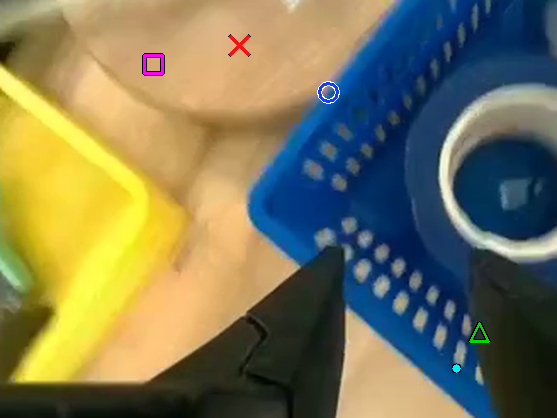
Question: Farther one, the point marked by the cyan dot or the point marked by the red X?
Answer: I think the point marked by the red X.

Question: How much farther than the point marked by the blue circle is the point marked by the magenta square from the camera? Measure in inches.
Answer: My estimate is 1.7 inches.

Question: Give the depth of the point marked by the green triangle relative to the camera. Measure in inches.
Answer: Roughly 3.7 inches from the viewpoint.

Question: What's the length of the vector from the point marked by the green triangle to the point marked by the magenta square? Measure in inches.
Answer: Straight line: 5.2 inches.

